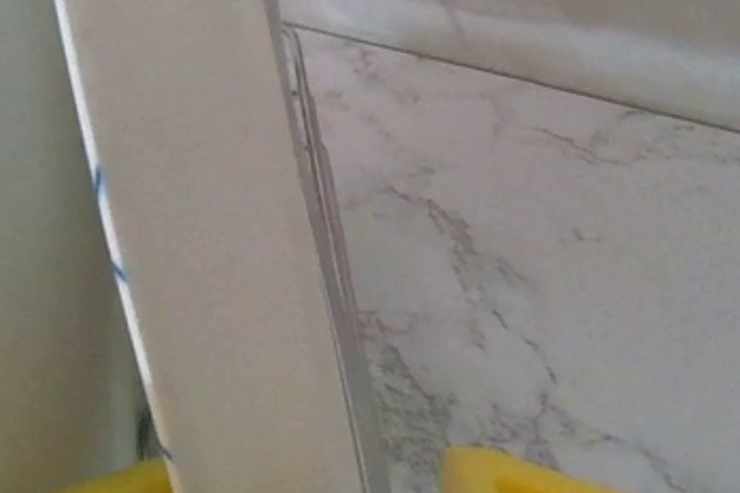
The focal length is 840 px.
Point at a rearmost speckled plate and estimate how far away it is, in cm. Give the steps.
Position in the image: (192, 177)
Endpoints: (100, 170), (290, 132)
Size in pixels = sqrt((290 - 100)^2 + (170 - 132)^2) = 194 px
Physical size ≈ 1.6 cm
Depth = focal length * physical size / size in pixels = 840 * 1.6 / 194 = 6.9 cm
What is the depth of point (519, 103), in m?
0.354
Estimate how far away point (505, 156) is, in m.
0.337
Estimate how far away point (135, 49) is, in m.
0.065
